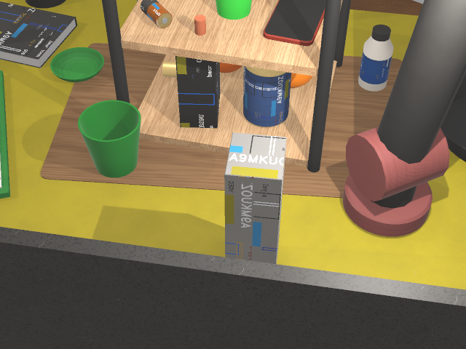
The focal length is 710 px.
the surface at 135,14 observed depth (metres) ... 1.054
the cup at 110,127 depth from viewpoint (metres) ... 1.098
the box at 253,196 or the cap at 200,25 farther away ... cap
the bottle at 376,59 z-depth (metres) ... 1.181
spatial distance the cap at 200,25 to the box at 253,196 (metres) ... 0.309
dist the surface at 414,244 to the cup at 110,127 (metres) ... 0.487
